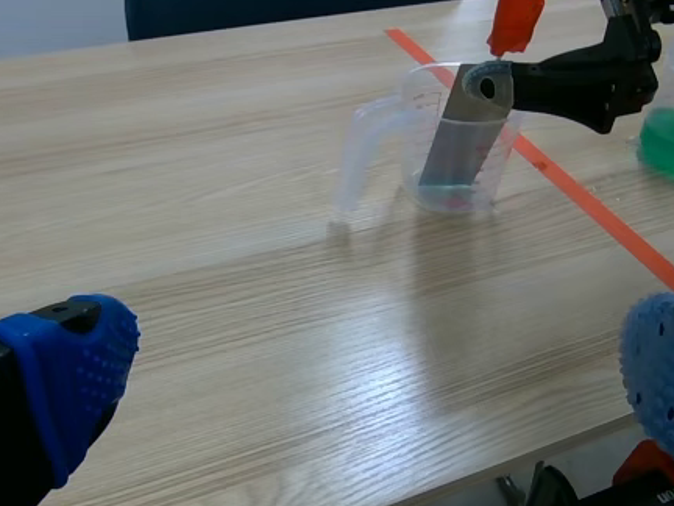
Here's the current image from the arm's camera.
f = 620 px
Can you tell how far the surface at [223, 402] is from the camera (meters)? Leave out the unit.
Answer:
0.337
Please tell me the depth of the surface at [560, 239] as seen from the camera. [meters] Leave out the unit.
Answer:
0.452
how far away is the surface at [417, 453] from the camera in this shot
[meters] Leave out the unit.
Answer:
0.316
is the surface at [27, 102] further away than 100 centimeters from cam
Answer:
no
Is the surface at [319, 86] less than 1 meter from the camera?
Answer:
yes
